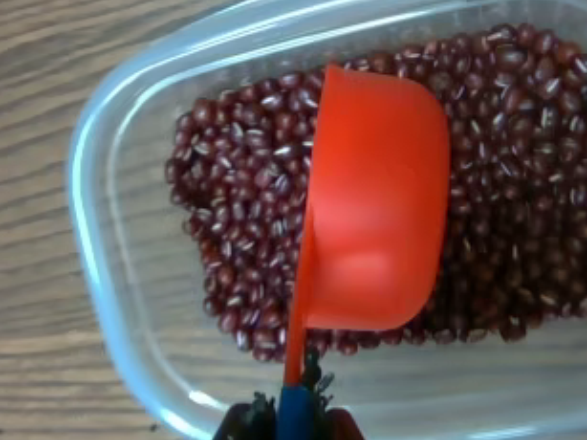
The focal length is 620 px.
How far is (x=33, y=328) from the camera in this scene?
0.268m

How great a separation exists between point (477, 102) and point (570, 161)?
32 millimetres

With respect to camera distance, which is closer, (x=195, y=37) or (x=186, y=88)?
(x=195, y=37)

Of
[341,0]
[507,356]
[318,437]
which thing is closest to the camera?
[318,437]

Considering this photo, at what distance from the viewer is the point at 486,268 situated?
0.628 ft

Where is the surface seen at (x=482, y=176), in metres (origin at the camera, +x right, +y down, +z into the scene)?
(0.059, -0.013, 0.192)

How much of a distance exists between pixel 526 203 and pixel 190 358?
0.144 m

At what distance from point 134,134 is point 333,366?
0.120 meters

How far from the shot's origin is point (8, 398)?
278 millimetres

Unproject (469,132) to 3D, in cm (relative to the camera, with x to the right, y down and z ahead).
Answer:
(5.3, -2.6, 18.6)

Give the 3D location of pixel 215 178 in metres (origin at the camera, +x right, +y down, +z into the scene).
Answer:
(-0.025, -0.013, 0.201)

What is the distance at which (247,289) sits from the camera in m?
0.207

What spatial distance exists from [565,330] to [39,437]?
225 millimetres

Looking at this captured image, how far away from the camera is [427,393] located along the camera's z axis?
0.767 feet

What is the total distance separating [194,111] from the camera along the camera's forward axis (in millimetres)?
192

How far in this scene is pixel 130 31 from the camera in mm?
232

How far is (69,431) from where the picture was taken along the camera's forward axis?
0.274m

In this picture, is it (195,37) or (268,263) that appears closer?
(195,37)

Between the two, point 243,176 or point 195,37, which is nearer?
point 195,37

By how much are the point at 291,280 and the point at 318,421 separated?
0.115 meters

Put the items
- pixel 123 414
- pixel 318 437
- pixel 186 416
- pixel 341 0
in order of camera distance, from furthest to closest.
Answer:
pixel 123 414 > pixel 186 416 > pixel 341 0 > pixel 318 437

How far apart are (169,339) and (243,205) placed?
0.270ft

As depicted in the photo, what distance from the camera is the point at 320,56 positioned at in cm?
18.3
